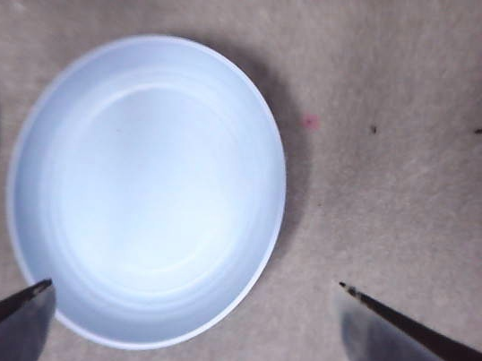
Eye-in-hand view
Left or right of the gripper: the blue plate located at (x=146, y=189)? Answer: Left.
